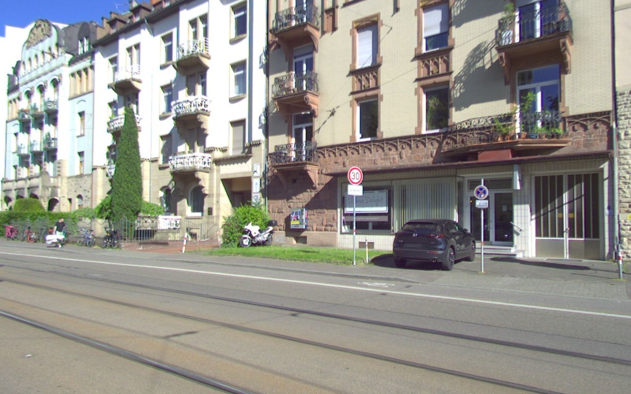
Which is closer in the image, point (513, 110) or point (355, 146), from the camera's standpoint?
point (513, 110)

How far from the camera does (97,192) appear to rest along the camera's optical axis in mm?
36518

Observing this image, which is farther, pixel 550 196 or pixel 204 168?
pixel 204 168

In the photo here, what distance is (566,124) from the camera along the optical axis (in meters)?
16.2

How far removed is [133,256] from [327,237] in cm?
916

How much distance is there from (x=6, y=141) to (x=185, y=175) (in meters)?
33.4

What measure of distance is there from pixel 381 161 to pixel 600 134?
857 cm

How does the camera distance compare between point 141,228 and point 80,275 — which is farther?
point 141,228

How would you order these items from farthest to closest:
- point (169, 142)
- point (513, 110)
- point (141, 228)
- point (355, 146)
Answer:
point (169, 142)
point (141, 228)
point (355, 146)
point (513, 110)

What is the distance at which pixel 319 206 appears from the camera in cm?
2285

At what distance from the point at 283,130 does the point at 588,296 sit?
17.6 meters

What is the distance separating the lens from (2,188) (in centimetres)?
4448

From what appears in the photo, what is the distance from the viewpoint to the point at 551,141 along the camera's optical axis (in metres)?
16.2

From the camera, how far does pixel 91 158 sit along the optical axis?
3770 centimetres

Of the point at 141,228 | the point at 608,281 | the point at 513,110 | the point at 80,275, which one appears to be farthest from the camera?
the point at 141,228

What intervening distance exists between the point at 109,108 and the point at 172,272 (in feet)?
92.0

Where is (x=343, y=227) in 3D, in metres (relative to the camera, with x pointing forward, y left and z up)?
(21.92, -1.35, -1.47)

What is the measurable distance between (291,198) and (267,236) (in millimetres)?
2359

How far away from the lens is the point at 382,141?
817 inches

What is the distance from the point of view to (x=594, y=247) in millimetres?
15726

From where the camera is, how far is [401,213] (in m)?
20.1

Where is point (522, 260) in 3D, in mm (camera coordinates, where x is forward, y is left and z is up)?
(15672, -7297, -2177)

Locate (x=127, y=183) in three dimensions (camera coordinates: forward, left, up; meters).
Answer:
(24.22, 10.21, 0.73)
